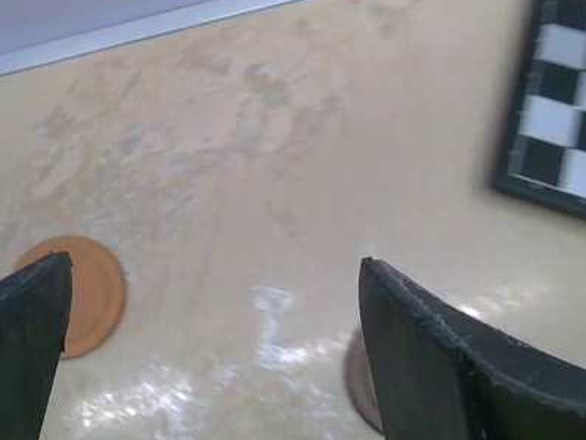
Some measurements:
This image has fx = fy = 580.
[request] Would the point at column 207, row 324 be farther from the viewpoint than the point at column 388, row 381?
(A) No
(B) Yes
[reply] B
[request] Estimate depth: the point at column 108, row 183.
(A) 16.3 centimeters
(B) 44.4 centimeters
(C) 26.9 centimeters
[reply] B
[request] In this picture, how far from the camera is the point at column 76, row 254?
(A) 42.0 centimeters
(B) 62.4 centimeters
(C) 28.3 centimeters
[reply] A
